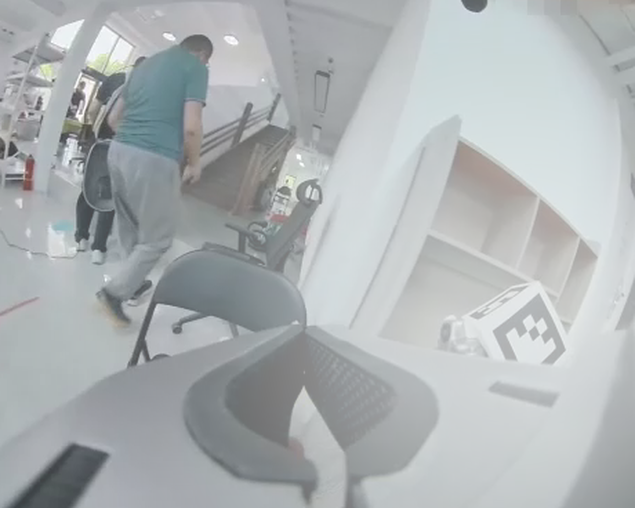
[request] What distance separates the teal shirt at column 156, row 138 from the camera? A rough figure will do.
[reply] 0.70 m
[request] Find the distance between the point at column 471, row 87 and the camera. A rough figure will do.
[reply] 0.42 m
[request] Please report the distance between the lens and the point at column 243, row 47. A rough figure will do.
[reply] 2.35 m
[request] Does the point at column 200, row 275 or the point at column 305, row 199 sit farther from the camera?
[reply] The point at column 305, row 199
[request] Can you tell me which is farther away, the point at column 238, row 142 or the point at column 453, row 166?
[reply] The point at column 238, row 142
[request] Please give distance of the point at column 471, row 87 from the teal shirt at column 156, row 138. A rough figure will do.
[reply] 1.23 m
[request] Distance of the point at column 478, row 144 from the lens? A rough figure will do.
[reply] 0.46 m
